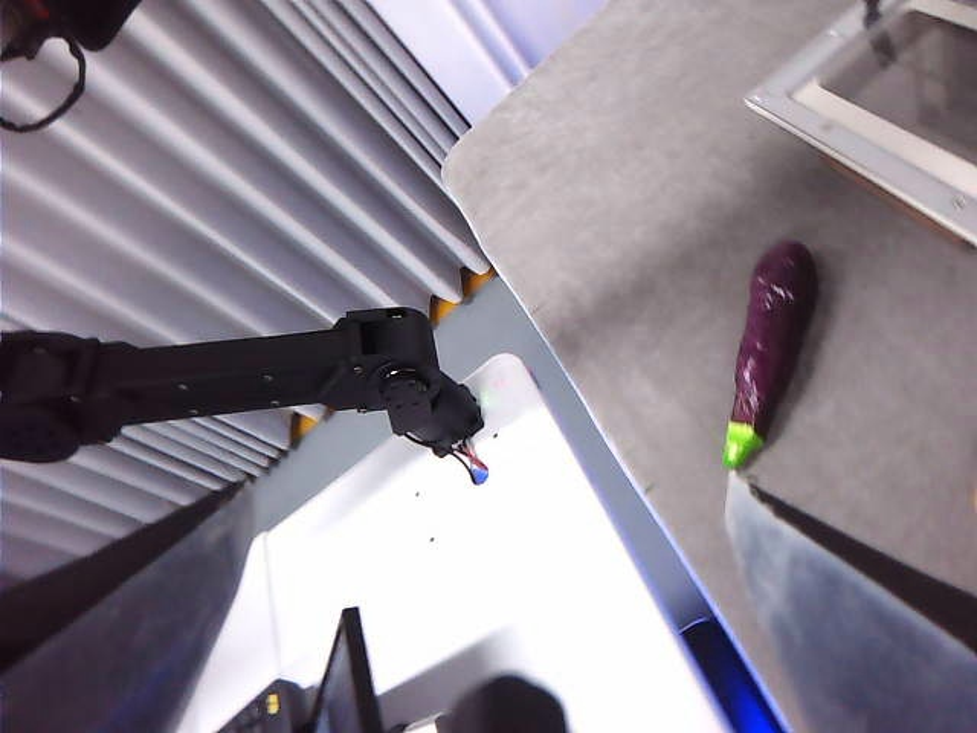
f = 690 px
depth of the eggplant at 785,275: 19.1 in
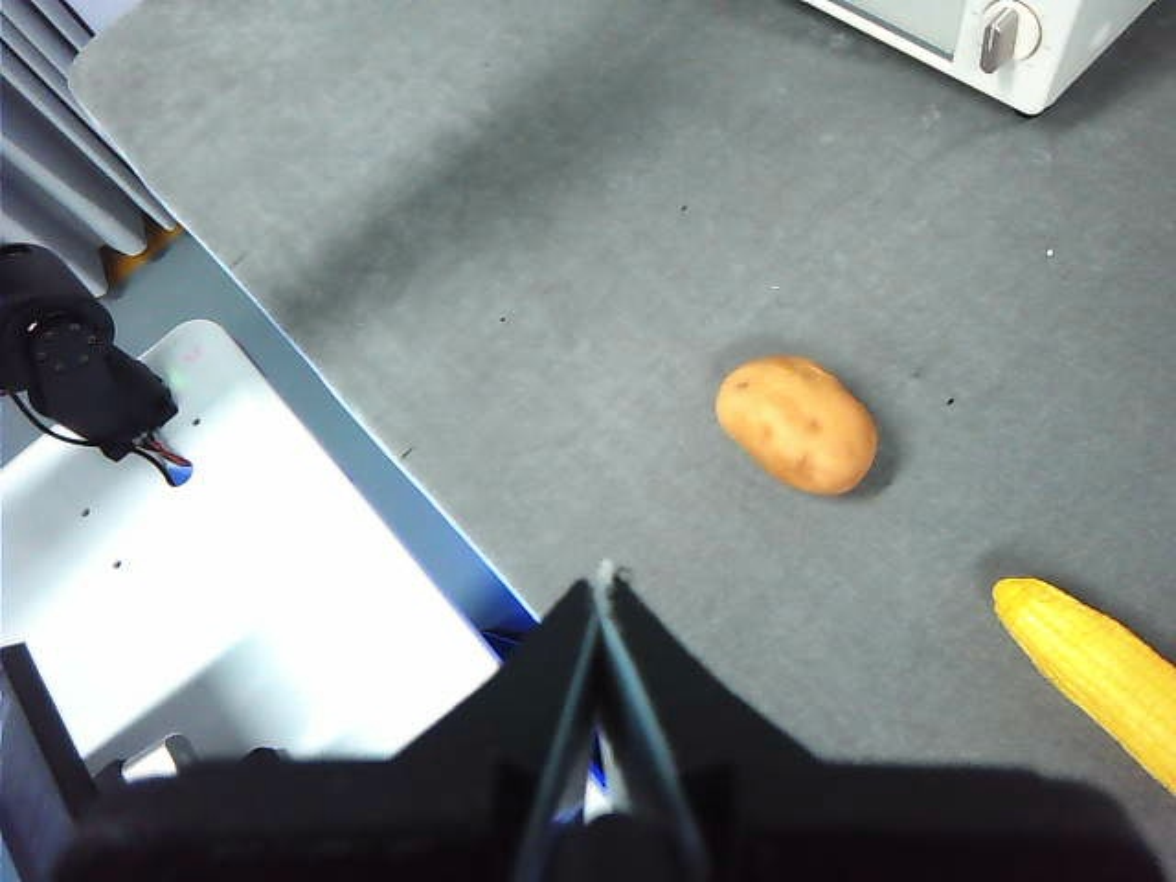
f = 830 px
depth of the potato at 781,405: 17.0 in
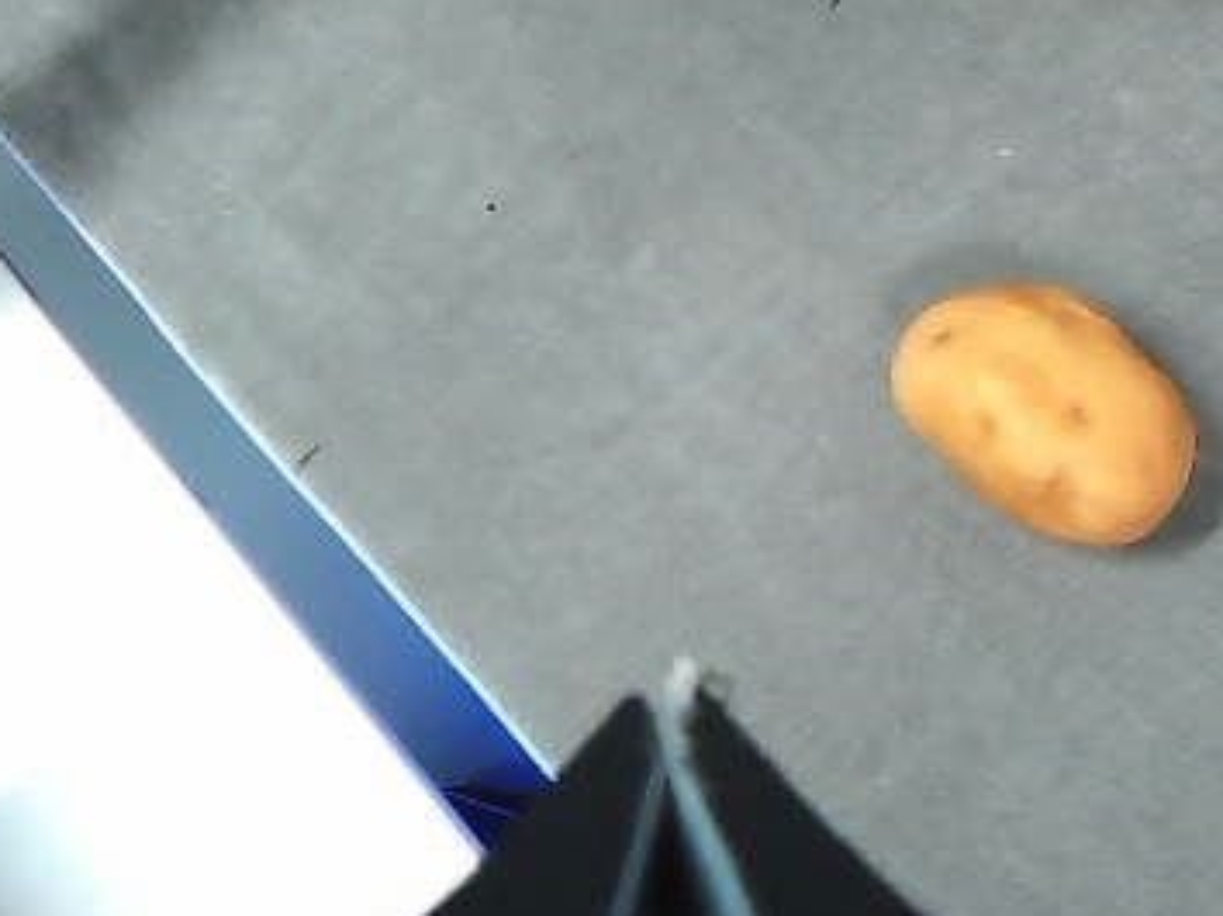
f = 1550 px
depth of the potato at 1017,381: 16.9 in
